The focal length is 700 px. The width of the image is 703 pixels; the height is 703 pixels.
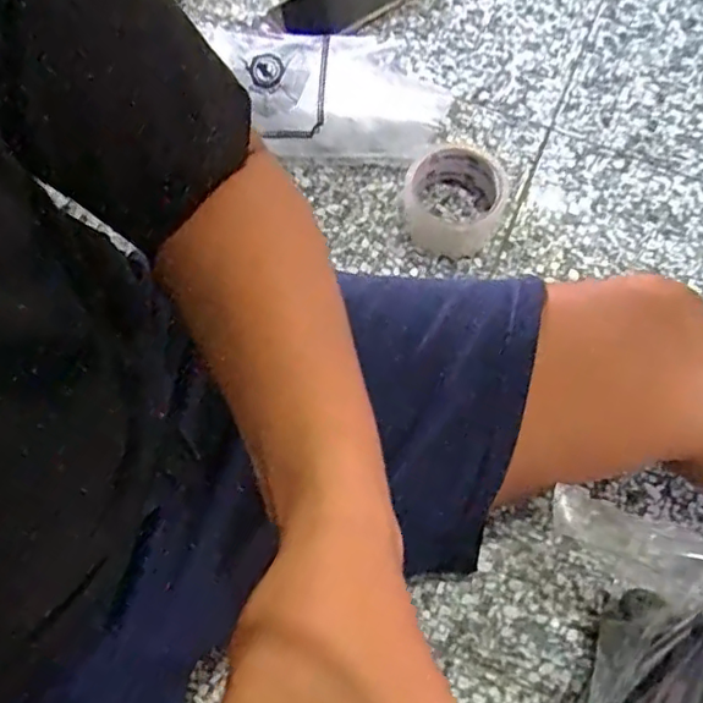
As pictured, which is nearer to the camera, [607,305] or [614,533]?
[607,305]

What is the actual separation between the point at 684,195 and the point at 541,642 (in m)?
0.44

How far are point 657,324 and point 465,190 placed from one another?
26.6cm

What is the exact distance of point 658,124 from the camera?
0.70 m

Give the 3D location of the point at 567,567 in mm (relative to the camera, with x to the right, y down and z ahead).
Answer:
(175, 175, 557)

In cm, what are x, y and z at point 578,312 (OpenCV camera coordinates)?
(15.3, -2.6, 46.8)

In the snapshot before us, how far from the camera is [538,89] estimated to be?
723 mm

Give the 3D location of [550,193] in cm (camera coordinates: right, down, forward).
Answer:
(19.1, -15.0, 67.2)

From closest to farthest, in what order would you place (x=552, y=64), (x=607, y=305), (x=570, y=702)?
(x=607, y=305), (x=570, y=702), (x=552, y=64)

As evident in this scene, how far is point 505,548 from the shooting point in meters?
0.56

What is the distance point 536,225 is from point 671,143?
0.567 ft

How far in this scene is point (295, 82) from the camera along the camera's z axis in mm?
668

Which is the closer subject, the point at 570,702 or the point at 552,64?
the point at 570,702

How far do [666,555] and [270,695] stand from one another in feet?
1.52

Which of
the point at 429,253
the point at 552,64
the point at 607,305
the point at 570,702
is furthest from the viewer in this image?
the point at 552,64

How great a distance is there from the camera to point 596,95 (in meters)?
0.71

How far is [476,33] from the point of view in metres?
0.75

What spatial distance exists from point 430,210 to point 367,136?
0.300 ft

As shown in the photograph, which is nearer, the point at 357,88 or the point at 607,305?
the point at 607,305

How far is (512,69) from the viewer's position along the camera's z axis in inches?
28.86

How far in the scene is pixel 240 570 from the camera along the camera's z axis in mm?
418

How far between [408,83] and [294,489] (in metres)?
0.57

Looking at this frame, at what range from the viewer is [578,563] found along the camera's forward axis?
0.56 metres
